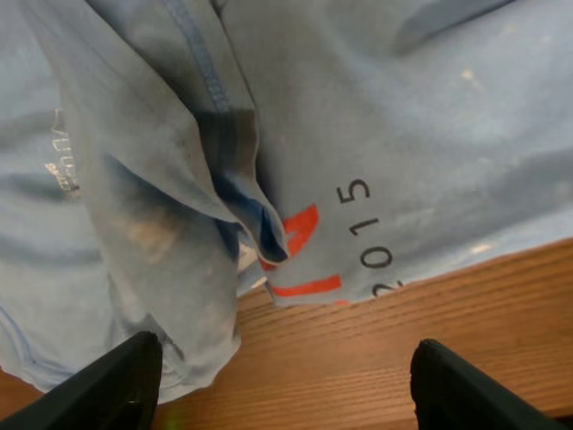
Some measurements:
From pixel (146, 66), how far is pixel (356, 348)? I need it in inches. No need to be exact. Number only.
8
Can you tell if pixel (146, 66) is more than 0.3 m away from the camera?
nope
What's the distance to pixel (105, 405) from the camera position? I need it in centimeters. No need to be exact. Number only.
7
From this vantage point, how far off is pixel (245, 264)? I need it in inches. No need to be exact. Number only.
7
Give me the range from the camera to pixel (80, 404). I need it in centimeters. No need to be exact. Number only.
6
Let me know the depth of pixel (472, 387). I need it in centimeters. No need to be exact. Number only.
7
